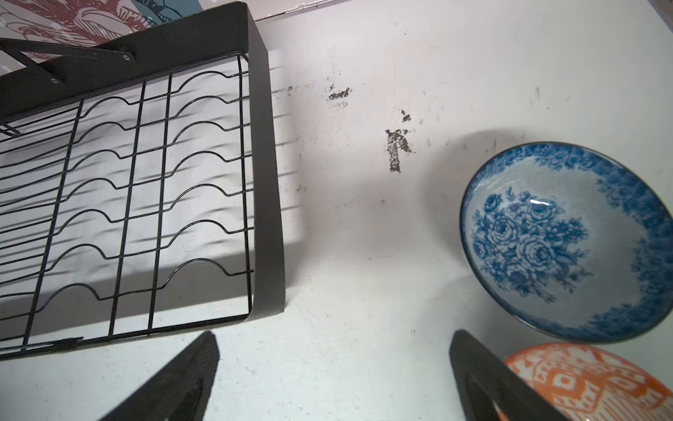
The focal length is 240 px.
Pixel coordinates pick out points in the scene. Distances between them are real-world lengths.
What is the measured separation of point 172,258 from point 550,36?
0.45 metres

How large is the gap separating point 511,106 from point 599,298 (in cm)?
17.1

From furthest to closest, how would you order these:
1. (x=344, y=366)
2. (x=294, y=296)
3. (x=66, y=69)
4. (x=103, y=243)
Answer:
(x=66, y=69) → (x=103, y=243) → (x=294, y=296) → (x=344, y=366)

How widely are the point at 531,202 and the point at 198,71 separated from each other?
0.37m

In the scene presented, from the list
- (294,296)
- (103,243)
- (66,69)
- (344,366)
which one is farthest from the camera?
(66,69)

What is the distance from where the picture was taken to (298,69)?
293 millimetres

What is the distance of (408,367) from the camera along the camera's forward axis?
18.5cm

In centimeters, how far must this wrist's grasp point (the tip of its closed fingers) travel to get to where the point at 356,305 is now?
11.5

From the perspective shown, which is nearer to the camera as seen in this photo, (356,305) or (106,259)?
(356,305)

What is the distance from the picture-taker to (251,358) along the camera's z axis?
0.20 m

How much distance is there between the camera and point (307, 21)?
31.7 centimetres

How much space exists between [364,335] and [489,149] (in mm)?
198

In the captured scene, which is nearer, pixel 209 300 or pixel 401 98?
pixel 209 300

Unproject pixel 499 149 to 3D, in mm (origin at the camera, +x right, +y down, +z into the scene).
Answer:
(156, -51, 225)

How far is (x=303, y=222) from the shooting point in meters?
0.23

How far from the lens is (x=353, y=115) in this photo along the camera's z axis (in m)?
0.26

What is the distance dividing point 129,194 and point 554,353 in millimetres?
358

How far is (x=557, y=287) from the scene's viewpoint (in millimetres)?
171

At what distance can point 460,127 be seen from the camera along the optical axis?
23.7cm

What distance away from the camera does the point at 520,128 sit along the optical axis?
22.8 cm

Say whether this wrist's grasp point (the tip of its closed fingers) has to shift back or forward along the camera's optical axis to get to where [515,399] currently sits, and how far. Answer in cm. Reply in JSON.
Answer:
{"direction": "back", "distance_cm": 3.3}

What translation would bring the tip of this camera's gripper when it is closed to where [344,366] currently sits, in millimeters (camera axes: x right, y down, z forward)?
(9, 70, 97)

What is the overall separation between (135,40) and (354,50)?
243 mm

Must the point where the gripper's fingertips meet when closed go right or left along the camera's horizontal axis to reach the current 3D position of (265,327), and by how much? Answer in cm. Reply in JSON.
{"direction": "left", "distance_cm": 6.1}

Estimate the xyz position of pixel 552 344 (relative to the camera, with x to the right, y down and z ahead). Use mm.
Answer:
(121, 71, 131)

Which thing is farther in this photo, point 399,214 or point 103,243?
point 103,243

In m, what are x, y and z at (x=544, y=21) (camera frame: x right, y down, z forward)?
(0.230, -0.191, 0.259)
